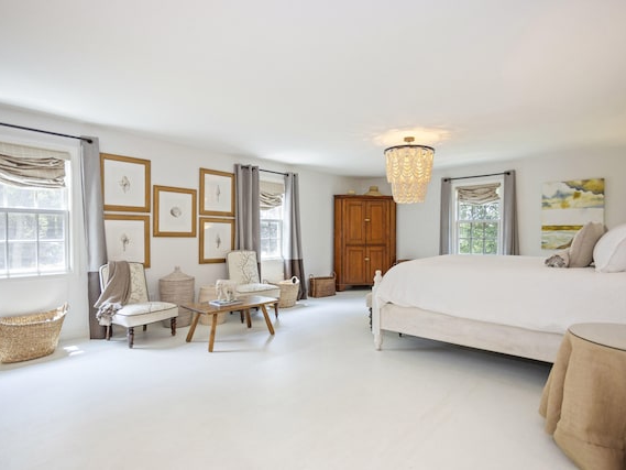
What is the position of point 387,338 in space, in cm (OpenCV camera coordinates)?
(83, 114, 411)

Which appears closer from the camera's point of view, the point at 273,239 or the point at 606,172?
the point at 606,172

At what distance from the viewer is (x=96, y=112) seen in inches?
148

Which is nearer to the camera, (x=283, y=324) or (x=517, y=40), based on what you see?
(x=517, y=40)

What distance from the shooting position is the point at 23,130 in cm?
382

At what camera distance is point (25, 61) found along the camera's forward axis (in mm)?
2646

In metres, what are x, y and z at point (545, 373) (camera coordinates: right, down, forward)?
(1.91, 1.14, 3.01)

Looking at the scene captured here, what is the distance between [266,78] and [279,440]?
96.7 inches

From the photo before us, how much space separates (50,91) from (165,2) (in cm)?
194

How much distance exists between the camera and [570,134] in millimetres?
4310

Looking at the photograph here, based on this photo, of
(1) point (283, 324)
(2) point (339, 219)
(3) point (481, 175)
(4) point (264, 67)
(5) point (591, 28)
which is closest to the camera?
(5) point (591, 28)

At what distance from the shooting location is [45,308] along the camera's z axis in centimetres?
400

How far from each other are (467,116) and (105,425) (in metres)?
3.83

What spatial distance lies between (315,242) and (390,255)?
152 cm

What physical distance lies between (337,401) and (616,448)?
1.51m

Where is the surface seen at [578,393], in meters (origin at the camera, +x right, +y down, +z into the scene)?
(1.31, 0.78, 1.80)

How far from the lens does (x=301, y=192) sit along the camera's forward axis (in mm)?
6838

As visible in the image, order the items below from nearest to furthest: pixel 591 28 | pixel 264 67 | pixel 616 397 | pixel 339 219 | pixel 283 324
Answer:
pixel 616 397
pixel 591 28
pixel 264 67
pixel 283 324
pixel 339 219

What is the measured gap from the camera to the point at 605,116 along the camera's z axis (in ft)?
11.8

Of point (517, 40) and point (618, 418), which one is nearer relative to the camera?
point (618, 418)

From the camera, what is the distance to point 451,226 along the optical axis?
6600 mm

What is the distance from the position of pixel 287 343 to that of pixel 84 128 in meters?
3.22

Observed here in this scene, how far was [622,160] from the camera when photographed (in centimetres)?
487
